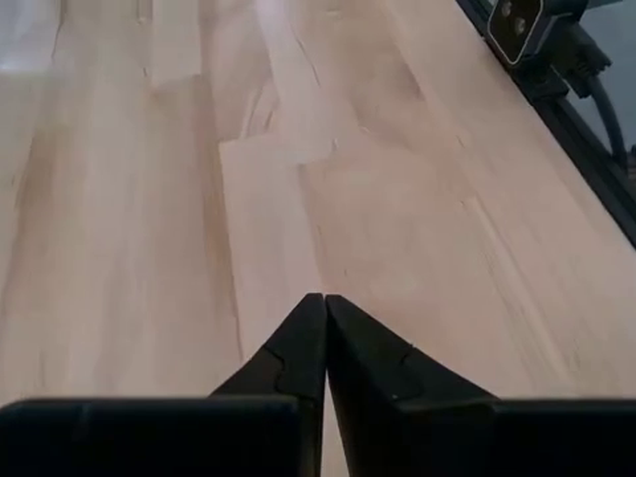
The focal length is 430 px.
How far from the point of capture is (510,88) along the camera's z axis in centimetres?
28.5

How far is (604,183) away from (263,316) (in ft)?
0.641

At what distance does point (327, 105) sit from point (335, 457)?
215 mm

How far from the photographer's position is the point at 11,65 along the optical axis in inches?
14.31

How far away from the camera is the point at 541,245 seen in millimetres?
225

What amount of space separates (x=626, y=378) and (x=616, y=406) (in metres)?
0.192

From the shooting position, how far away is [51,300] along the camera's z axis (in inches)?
9.18

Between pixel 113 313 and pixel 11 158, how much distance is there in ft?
0.555

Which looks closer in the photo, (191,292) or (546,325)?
(546,325)

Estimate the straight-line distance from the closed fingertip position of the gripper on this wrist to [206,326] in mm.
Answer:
125

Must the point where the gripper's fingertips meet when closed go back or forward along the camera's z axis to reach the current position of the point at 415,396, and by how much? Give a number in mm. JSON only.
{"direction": "back", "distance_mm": 50}

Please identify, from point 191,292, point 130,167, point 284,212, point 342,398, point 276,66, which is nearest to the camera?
point 342,398

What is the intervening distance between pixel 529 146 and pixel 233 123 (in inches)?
7.31

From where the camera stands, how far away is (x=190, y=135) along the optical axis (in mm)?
291

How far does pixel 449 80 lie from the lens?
294 mm

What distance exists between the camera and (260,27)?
1.146 ft

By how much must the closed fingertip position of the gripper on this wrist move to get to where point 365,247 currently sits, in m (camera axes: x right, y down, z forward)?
(0.023, -0.016, 0.123)

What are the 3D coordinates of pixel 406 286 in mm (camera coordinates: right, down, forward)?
(44, 24, 219)

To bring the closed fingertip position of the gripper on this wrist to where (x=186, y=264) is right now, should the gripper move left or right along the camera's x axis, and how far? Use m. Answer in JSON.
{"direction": "left", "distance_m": 0.077}

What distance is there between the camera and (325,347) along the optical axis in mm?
78

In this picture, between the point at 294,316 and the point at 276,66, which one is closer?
the point at 294,316

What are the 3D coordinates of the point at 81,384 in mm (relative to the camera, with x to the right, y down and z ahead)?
(-119, 74, 206)

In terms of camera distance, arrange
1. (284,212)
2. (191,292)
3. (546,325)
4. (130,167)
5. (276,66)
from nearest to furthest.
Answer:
(546,325), (191,292), (284,212), (130,167), (276,66)

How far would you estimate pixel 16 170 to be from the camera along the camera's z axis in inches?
11.49

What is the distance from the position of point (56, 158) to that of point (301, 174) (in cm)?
18.1

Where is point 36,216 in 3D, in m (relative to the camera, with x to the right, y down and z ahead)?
(-0.185, -0.014, 0.267)

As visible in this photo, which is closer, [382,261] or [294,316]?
[294,316]
